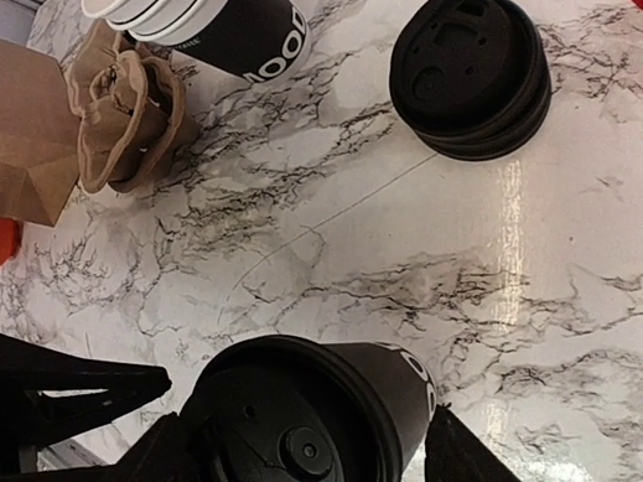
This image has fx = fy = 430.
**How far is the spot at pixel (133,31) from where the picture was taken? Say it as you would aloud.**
Twenty centimetres

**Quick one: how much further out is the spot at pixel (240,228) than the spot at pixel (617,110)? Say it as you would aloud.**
Eleven centimetres

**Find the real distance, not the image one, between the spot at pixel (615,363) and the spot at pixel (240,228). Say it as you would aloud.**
Twenty-five centimetres

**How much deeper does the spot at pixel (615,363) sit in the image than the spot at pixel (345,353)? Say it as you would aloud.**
Three centimetres

